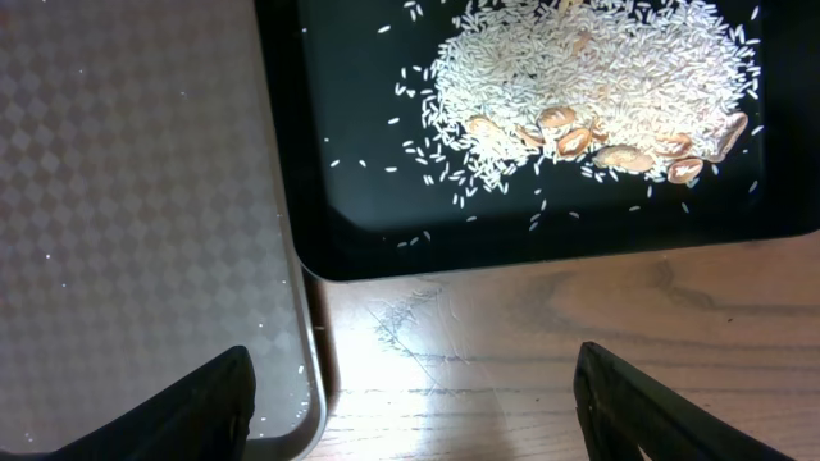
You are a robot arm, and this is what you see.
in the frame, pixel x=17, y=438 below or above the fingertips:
Below.
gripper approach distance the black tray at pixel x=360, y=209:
166 mm.
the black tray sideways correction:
Left 29 mm.
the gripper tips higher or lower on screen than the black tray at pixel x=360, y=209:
Lower.
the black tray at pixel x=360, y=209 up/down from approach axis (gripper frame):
Down 24 mm.
